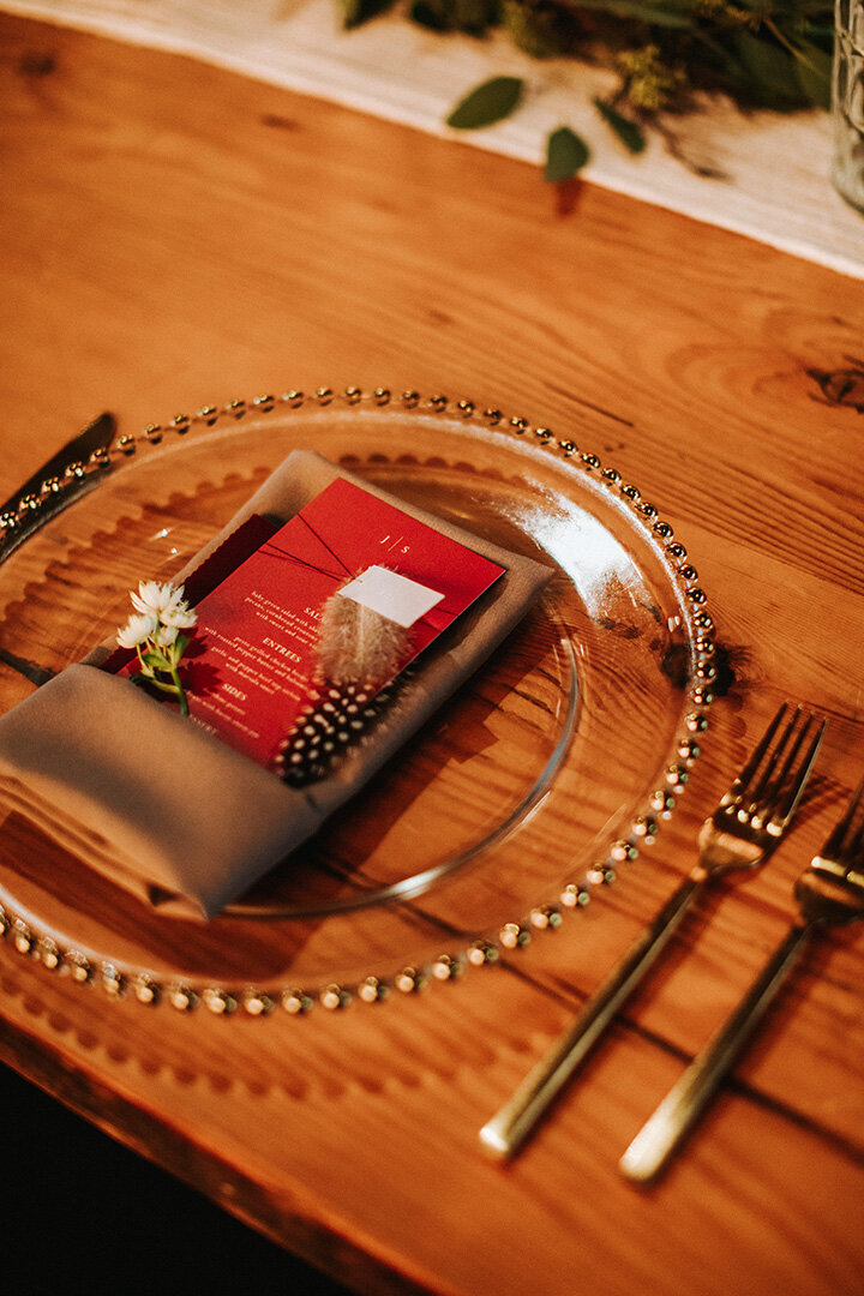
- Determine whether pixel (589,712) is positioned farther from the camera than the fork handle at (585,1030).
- Yes.
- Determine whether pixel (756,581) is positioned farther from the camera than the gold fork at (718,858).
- Yes.
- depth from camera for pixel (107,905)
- Approx. 16.2 inches.
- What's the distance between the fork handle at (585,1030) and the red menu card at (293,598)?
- Approx. 7.1 inches.
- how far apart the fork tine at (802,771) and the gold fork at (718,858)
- Approx. 1.8 inches.
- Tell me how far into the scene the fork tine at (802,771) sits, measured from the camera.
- Approx. 17.0 inches.
